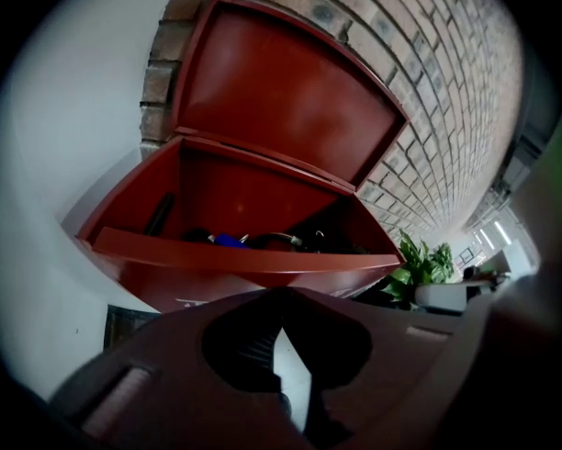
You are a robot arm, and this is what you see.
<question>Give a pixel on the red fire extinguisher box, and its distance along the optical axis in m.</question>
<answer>(236, 266), 0.075 m</answer>
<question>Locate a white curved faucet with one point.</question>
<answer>I can't answer that: there isn't a white curved faucet in the photo.</answer>
